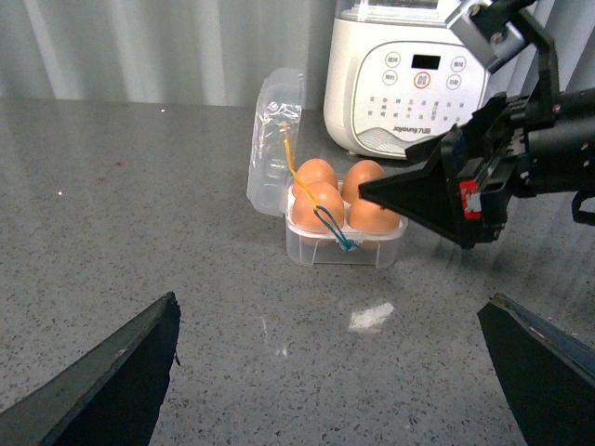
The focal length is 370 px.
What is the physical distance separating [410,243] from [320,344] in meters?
0.149

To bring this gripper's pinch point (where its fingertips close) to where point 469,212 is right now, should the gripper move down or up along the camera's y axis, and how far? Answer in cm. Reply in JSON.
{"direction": "up", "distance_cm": 3.1}

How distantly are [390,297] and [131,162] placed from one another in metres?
0.372

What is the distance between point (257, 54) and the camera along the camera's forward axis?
2.204 feet

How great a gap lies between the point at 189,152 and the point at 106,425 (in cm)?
47.8

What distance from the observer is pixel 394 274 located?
307 millimetres

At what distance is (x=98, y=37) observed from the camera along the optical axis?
2.150ft

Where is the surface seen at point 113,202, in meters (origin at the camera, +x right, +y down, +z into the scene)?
(-0.193, -0.028, 0.388)

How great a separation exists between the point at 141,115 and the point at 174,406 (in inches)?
22.47

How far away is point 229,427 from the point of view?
19.4 cm

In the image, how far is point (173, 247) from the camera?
1.067 feet

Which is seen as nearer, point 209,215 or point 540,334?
point 540,334

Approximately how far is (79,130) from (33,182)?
185mm

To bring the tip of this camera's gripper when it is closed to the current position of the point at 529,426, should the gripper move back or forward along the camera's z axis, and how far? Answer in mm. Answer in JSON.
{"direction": "back", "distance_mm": 18}

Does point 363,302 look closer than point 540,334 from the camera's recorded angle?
No

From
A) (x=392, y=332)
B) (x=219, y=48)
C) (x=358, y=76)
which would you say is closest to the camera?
(x=392, y=332)

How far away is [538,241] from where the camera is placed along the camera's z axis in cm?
36.3

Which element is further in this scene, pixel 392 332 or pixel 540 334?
pixel 392 332

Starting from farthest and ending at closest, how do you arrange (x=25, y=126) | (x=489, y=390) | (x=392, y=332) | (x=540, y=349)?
(x=25, y=126)
(x=392, y=332)
(x=489, y=390)
(x=540, y=349)

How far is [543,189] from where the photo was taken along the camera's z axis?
8.30 inches

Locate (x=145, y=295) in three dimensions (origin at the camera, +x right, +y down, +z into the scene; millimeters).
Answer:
(-112, 49, 274)

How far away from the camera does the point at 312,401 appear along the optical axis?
0.686ft

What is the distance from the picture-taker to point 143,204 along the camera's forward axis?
0.387m

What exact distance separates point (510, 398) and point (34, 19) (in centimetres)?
84.9

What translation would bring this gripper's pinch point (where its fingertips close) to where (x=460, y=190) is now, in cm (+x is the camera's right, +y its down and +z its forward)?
(8.5, -4.3, 11.0)

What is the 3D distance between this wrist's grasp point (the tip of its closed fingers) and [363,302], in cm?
18.4

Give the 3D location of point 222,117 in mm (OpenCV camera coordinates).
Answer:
(-132, -197, 657)
